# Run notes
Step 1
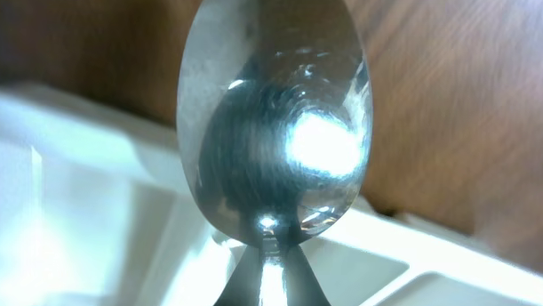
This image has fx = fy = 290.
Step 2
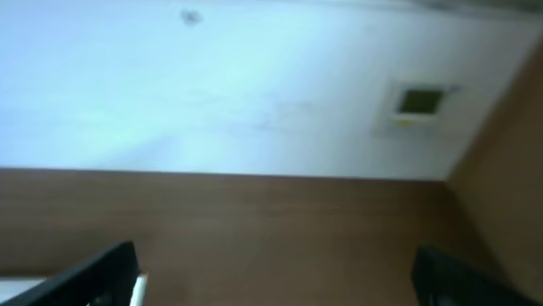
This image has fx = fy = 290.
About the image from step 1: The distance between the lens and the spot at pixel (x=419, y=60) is 12.7cm.
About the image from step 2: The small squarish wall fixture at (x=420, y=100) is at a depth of 54.7cm.
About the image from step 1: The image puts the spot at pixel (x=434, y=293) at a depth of 24.2cm.
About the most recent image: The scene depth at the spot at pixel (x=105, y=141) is 57.6cm.
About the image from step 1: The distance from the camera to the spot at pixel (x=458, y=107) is 14.1cm.
